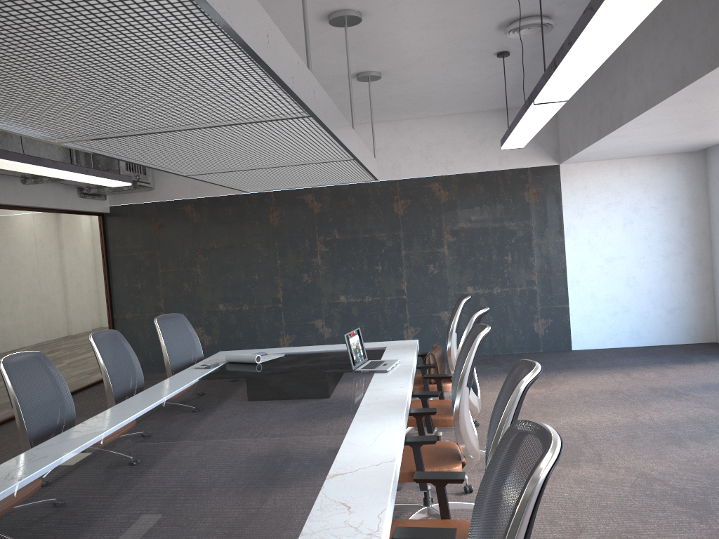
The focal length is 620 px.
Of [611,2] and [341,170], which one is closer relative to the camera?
[611,2]

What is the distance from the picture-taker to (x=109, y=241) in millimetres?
9274

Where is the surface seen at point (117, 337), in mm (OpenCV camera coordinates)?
(-1873, 525, 4821)

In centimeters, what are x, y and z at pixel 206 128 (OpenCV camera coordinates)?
(-76, -70, 309)

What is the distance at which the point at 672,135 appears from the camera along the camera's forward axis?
6.49m

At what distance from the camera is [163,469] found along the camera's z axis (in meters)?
2.72

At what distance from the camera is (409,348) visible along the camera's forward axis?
17.4 feet

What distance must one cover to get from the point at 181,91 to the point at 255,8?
583 millimetres

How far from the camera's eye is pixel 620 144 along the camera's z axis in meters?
6.84

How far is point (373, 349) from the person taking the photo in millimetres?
5388

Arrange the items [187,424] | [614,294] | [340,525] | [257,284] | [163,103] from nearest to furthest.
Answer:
[340,525] → [163,103] → [187,424] → [614,294] → [257,284]

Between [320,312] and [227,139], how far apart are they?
18.3 ft

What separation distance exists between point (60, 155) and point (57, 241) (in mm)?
1988

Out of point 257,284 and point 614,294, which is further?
point 257,284

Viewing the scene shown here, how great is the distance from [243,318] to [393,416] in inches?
241

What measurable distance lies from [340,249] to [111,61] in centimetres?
686

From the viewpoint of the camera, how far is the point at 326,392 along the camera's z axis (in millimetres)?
3923

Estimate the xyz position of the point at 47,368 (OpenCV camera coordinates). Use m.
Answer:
(-1.95, 0.62, 3.90)

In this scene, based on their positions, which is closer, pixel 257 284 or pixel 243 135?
pixel 243 135

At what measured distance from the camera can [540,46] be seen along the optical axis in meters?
5.73

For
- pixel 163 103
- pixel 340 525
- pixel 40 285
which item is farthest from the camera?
pixel 40 285

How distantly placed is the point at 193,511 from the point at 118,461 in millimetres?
820

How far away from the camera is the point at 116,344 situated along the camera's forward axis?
4753 mm
